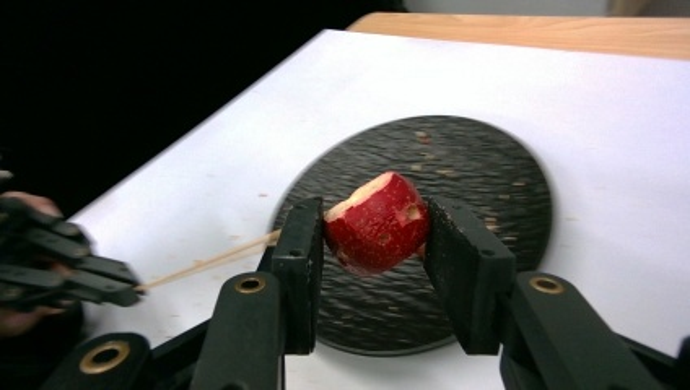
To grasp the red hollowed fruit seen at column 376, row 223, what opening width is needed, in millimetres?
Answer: 27 mm.
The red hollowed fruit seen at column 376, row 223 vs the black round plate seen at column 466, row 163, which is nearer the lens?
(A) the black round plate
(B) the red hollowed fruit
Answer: (B)
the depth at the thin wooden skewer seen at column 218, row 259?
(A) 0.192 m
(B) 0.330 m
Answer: (B)
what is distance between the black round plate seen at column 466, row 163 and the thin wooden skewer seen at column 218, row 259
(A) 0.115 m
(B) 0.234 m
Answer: (B)
